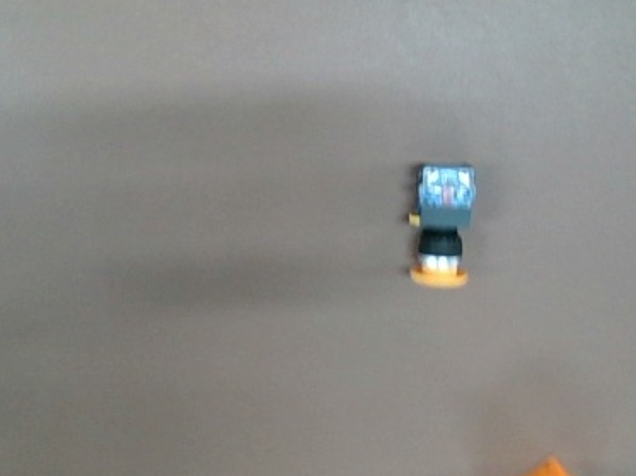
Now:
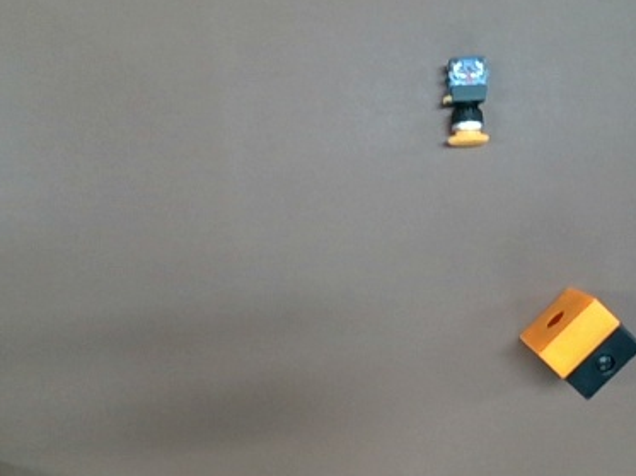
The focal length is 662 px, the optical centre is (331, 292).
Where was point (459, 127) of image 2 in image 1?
[429, 263]
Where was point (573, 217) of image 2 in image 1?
[569, 375]
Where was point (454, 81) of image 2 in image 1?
[426, 197]
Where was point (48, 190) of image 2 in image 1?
out of view
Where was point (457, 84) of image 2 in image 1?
[430, 203]
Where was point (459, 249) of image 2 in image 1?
[414, 403]
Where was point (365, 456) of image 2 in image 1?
out of view
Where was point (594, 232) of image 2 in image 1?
[593, 396]
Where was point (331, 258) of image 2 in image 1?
[245, 400]
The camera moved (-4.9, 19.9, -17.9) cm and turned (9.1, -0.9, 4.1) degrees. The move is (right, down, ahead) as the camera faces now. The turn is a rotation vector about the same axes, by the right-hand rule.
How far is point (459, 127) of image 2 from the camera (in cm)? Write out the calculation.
In image 1: (429, 263)
Lens distortion: small
Corrected for the turn = (429, 263) rotated by (-9.1, 0.9, -4.1) degrees = (442, 361)
Shift in y = 361 - 127 = 234 px
Pixels from centre = 361 - 292 = 69 px
Depth = (focal length · move down - pixels from centre · move ahead) / shift = (662 · 19.9 - 69 · (-17.9)) / 234 = (13173.8 - (-1235.1)) / 234 = 14408.9 / 234 = 61.6 cm
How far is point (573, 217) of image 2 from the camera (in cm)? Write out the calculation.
In image 1: (569, 375)
Lens distortion: small
Corrected for the turn = (569, 375) rotated by (-9.1, 0.9, -4.1) degrees = (598, 467)
Shift in y = 467 - 217 = 250 px
Pixels from centre = 467 - 292 = 175 px
Depth = (focal length · move down - pixels from centre · move ahead) / shift = (662 · 19.9 - 175 · (-17.9)) / 250 = (13173.8 - (-3132.5)) / 250 = 16306.3 / 250 = 65.2 cm
